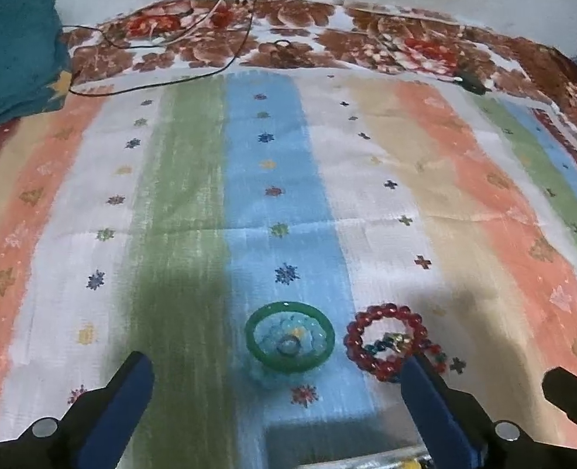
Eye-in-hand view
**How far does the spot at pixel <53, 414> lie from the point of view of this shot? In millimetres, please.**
roughly 221 millimetres

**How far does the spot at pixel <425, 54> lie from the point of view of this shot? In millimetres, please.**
roughly 761 millimetres

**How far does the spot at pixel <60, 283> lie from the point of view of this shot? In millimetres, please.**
roughly 308 millimetres

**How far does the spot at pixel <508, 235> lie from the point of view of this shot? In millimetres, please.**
roughly 399 millimetres

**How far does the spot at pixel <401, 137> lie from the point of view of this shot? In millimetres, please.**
roughly 525 millimetres

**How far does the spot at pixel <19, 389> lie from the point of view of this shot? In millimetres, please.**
roughly 229 millimetres

